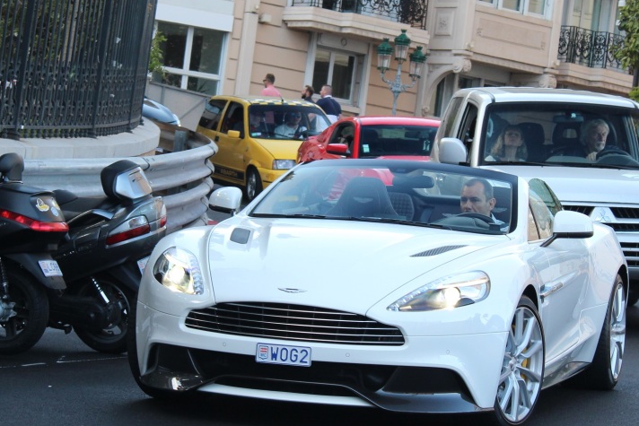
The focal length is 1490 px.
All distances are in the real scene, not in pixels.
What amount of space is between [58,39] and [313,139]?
8894 mm

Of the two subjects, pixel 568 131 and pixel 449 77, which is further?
pixel 449 77

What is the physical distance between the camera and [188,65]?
131 ft

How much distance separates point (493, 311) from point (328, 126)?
1890cm

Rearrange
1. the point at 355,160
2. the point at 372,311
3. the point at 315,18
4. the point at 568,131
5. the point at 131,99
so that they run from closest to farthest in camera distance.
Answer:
the point at 372,311 < the point at 355,160 < the point at 568,131 < the point at 131,99 < the point at 315,18

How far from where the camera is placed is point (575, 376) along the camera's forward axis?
9.35 metres

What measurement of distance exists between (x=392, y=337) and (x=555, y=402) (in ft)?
7.41

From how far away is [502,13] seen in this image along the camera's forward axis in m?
44.0

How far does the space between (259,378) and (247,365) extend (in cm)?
9

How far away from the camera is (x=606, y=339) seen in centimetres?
908

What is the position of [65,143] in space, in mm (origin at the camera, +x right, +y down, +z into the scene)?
(-2335, -636, 13701)

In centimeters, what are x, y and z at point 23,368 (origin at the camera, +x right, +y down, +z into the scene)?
(-173, 91, 871)

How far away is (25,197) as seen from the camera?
337 inches

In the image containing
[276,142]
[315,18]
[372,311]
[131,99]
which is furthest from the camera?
[315,18]

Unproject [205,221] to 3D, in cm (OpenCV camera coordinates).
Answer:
(-117, 9, 1526)

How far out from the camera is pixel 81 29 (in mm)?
14290

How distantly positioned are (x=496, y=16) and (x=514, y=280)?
1466 inches

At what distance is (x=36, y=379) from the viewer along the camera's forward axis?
8.32 m

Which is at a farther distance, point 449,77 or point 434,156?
point 449,77

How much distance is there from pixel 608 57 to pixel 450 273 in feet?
138

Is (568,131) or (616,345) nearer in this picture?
(616,345)

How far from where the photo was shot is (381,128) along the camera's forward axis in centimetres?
2058

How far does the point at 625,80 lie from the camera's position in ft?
158
